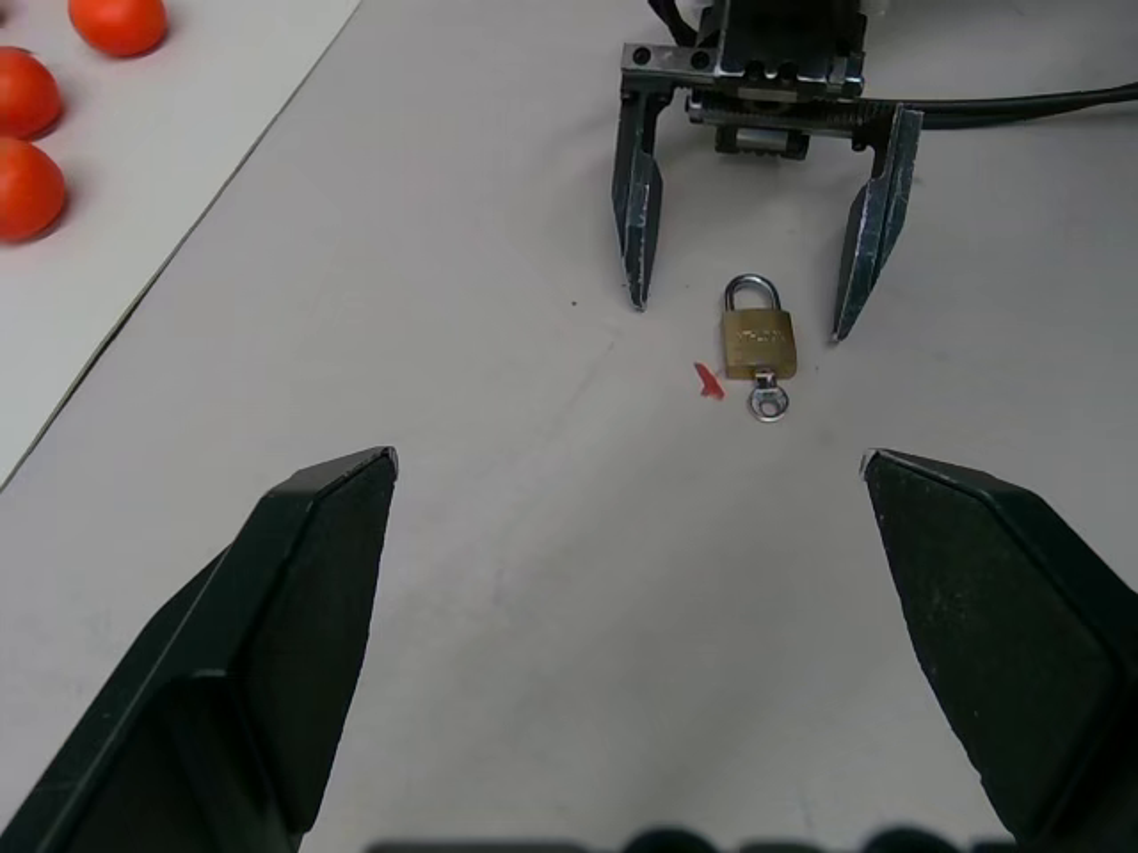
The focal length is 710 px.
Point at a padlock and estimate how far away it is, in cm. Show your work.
Position in the image: (756, 333)
Opposite edges: (724, 329), (792, 325)
Apparent size = √((792 - 724)² + (329 - 325)²) = 68 px
True size ≈ 2.2 cm
Distance from the camera = focal length × true size / apparent size = 710 × 2.2 / 68 = 23.0 cm
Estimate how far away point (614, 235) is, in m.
0.260
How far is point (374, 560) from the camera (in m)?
0.091
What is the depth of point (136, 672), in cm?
5.8
